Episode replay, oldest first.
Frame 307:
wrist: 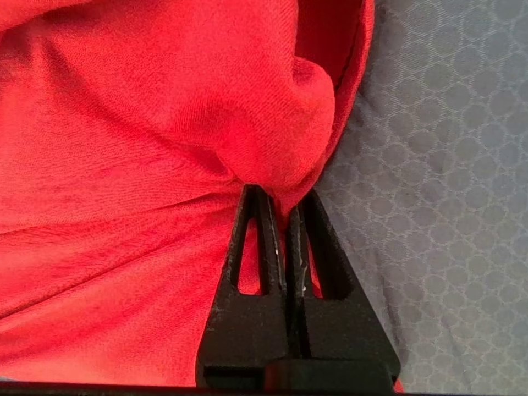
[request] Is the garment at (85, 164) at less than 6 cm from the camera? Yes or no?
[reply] No.
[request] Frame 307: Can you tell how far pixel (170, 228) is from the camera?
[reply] 14.5 cm.
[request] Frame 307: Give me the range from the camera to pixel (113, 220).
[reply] 14.2 cm.
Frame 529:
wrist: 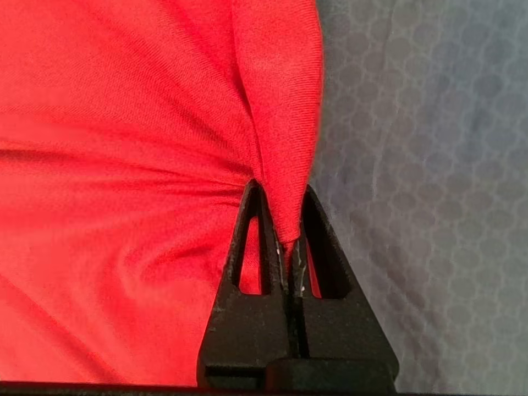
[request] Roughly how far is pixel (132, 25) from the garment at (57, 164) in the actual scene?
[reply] 6.3 cm.
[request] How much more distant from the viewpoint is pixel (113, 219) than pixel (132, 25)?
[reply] 2.3 cm.
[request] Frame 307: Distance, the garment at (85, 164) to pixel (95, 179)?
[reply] 0.6 cm.
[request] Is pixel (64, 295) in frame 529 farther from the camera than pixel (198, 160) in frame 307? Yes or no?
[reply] Yes.
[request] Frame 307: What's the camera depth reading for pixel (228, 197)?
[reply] 13.9 cm.
